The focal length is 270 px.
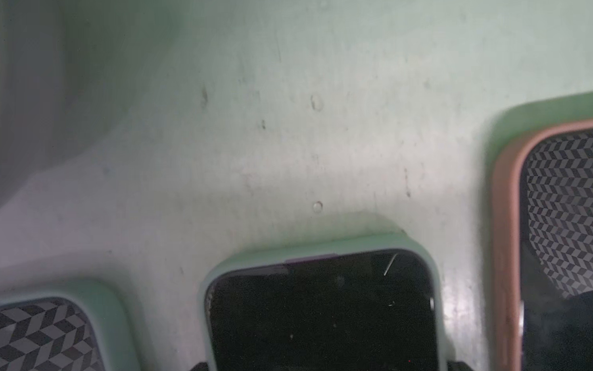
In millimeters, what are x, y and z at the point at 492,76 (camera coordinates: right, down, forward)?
(57, -30, 79)

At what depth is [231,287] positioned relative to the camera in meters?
0.08

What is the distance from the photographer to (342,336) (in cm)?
7.9

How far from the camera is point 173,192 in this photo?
3.41 inches

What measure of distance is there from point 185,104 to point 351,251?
2.54 inches

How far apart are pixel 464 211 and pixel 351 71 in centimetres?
5.4

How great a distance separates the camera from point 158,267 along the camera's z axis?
0.292 ft

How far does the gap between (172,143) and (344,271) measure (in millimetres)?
64

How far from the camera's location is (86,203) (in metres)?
0.09

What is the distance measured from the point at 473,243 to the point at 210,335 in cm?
8.7

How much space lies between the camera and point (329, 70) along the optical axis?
8.1 centimetres

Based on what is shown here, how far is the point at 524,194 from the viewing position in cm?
7.8

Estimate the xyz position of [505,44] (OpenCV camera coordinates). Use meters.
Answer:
(0.060, -0.038, 0.078)

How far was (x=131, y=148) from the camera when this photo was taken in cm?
8.5

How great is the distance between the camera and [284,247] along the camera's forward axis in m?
0.08

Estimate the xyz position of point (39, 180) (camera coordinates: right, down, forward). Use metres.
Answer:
(-0.084, -0.001, 0.088)

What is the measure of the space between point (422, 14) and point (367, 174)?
45 mm

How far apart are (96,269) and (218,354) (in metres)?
0.05
